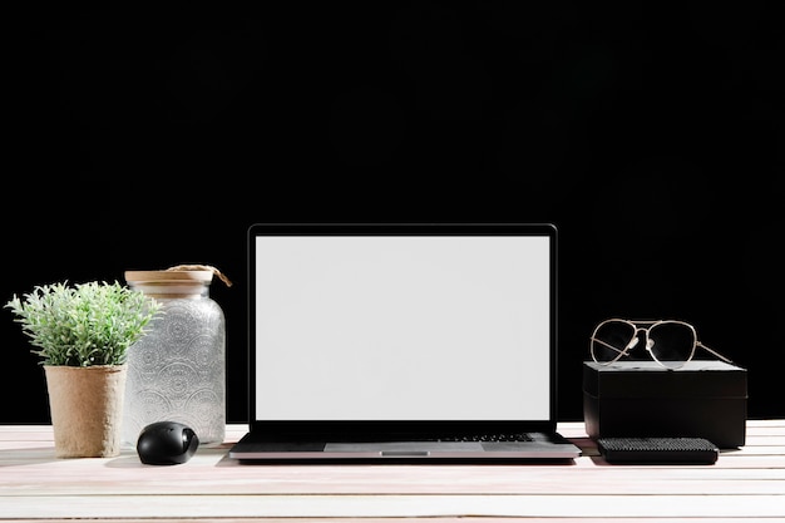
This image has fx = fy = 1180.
Input: how far away is the eyeglasses seen at <657, 341> from the camera in this shot
Measure in m. Just the number.
Output: 1.45
Input: how far away is the black box lid seen at <665, 380> from the camera in this shot
Measure in m. Just the number.
Output: 1.31
Input: how far away is the laptop seen at <401, 344> from the camera in this shot
Measure in m. Just the number.
Output: 1.33
Input: how far away is the cork jar lid seen at <178, 275> from the camera in this shot
Measure in m. Just the number.
Output: 1.33
